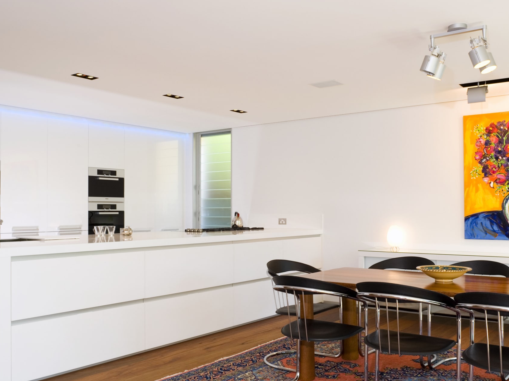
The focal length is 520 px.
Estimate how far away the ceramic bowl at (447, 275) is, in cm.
349.2
